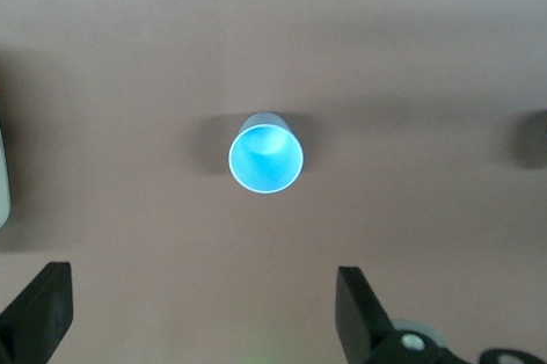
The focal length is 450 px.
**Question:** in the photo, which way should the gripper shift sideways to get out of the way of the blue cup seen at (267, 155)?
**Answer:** Left.

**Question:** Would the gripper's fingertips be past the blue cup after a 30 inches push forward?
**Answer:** Yes.

